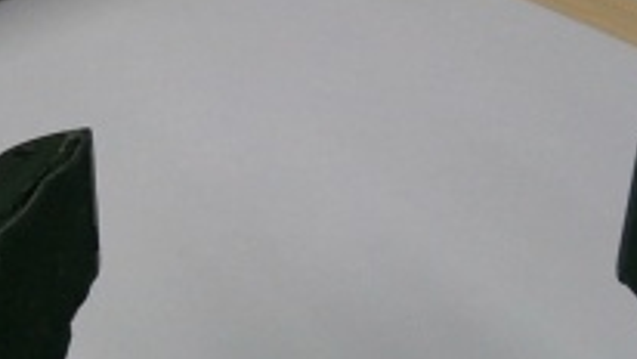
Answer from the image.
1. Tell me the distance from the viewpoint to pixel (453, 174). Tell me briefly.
Pixel (453, 174) is at a depth of 321 mm.
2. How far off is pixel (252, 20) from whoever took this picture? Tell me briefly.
The z-distance from the camera to pixel (252, 20) is 404 mm.
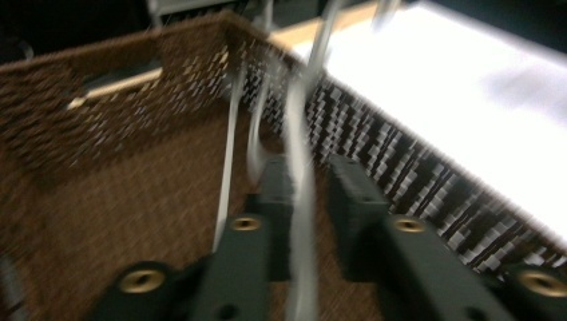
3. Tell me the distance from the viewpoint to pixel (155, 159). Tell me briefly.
Pixel (155, 159) is at a depth of 332 mm.
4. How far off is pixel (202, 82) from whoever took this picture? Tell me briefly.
The z-distance from the camera to pixel (202, 82) is 370 mm.
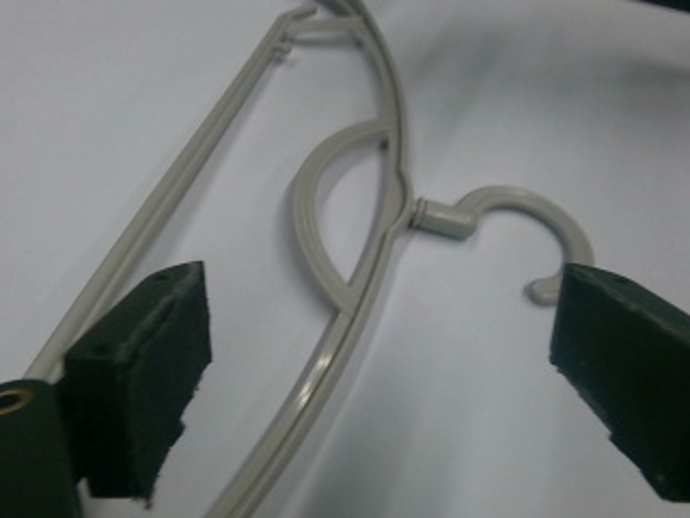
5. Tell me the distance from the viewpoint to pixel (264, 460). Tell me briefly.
Pixel (264, 460) is at a depth of 149 mm.
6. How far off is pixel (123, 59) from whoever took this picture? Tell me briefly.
The z-distance from the camera to pixel (123, 59) is 282 mm.
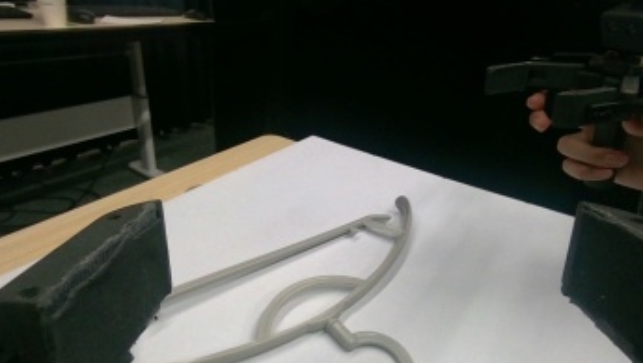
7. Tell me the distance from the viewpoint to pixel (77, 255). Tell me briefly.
Pixel (77, 255) is at a depth of 65 mm.
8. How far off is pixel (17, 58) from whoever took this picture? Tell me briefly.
The z-distance from the camera to pixel (17, 58) is 1737 mm.
